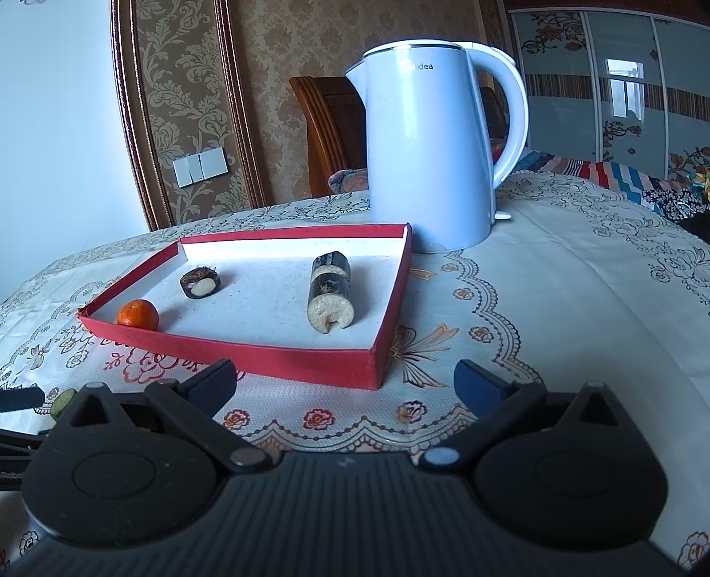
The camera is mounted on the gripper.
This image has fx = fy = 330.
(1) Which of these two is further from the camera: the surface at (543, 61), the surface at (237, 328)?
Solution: The surface at (543, 61)
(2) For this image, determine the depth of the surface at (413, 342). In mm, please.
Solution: Approximately 223 millimeters
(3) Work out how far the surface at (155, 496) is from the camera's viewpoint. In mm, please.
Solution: Approximately 40 millimeters
